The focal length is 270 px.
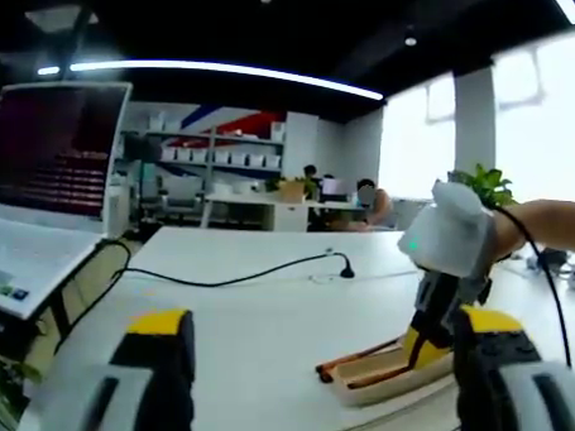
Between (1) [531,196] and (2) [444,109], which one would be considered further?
(2) [444,109]

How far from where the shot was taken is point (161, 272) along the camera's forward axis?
1.776 feet

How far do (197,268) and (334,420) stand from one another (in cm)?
48.6

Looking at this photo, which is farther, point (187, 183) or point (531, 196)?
point (187, 183)

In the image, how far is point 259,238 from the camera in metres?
1.014

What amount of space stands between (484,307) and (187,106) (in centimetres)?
538.6

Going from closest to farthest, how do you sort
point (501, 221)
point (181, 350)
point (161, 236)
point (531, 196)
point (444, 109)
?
point (181, 350)
point (501, 221)
point (161, 236)
point (531, 196)
point (444, 109)

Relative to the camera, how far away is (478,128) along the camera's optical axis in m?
2.151

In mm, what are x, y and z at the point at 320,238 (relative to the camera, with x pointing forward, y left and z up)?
(1095, -136, -95)

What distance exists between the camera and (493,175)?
2.559ft

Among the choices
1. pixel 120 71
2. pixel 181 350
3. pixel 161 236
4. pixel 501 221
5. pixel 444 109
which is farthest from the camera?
pixel 120 71

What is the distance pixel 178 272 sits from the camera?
0.561 metres

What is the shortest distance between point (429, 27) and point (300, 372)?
3.031m

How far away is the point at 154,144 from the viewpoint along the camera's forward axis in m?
3.266

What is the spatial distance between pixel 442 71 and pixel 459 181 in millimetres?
2673

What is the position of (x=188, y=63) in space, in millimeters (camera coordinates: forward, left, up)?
(3028, 1441, 2021)

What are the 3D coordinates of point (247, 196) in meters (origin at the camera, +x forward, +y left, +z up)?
(3.073, 0.476, 0.217)

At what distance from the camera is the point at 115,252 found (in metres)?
2.496

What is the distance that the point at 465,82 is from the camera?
223.0 cm

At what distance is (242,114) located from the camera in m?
4.859

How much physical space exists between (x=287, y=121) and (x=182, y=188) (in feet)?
7.720

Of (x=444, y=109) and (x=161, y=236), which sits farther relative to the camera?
(x=444, y=109)

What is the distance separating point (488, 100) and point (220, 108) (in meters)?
4.531
